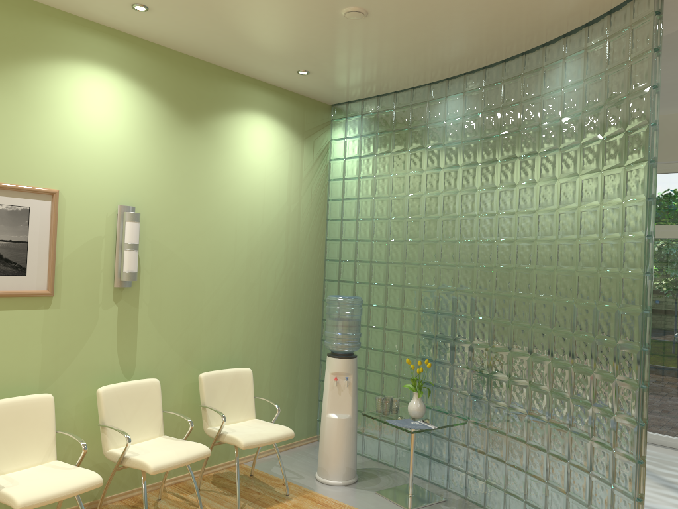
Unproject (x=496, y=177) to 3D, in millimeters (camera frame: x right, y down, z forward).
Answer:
(1184, -576, 4421)

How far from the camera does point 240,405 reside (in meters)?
4.73

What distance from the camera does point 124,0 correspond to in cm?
365

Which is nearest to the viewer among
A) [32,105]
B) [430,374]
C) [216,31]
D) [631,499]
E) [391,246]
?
[631,499]

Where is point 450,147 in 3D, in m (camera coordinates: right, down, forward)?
(0.92, -0.88, 4.83)

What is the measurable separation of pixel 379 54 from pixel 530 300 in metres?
2.11

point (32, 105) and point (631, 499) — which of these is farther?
point (32, 105)

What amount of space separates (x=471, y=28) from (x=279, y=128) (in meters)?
2.10

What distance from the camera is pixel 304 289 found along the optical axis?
18.6 ft

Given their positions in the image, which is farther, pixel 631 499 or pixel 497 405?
pixel 497 405

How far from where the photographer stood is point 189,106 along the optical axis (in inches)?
181

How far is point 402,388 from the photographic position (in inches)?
202

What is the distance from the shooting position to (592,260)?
355 centimetres

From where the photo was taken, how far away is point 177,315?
4.58 meters

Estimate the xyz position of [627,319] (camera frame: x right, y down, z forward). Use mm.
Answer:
(1589, 359, 3236)

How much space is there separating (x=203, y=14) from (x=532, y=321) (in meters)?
3.00

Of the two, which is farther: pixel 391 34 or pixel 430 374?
pixel 430 374

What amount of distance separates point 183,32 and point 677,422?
6.05 meters

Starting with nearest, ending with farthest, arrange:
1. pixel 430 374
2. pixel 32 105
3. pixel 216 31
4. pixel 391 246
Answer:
pixel 32 105 < pixel 216 31 < pixel 430 374 < pixel 391 246

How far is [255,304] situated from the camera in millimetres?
5187

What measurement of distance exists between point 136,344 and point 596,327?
3138 millimetres

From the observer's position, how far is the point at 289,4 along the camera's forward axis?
142 inches

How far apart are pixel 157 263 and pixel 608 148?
10.5 ft
